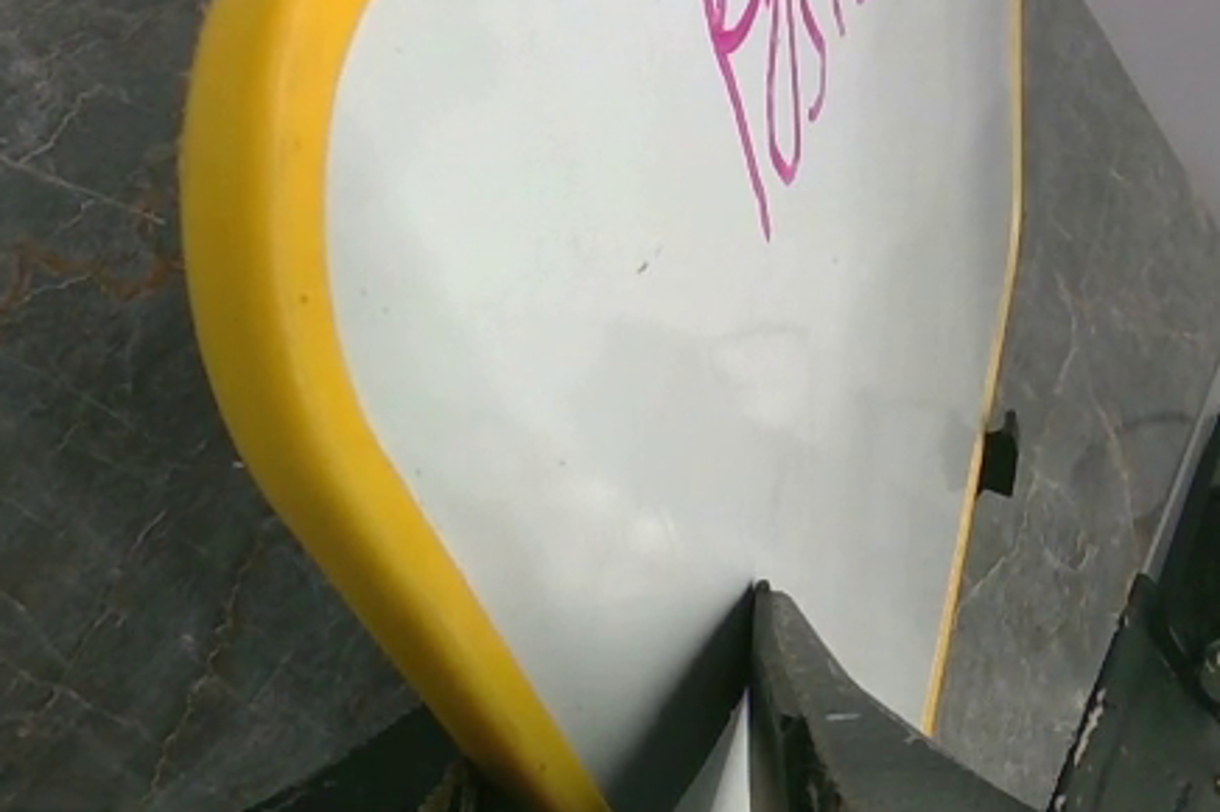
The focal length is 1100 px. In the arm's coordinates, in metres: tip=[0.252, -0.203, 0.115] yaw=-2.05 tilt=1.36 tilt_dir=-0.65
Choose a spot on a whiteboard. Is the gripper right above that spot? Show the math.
Whiteboard: pixel (667, 191)
Where the gripper would land: (646, 624)
Error right in the picture ≈ -0.033 m
Error up in the picture ≈ 0.026 m
Picture right, in the arm's axes = (cos(yaw), sin(yaw)) = (cos(-2.05), sin(-2.05)) = (-0.461, -0.887)
Picture up, in the arm's axes = (-sin(yaw), cos(yaw)) = (0.887, -0.461)
Move = error right * picture right + error up * picture up = -0.033 * (-0.461, -0.887) + 0.026 * (0.887, -0.461) = (0.038, 0.017) m
New position = tip + move = (0.252, -0.203) + (0.038, 0.017) = (0.290, -0.186) m
Distance to move = sqrt(0.038^2 + 0.017^2) = 0.042 m
Lined up (within 0.02 m)? 0.042 >= 0.02, so no
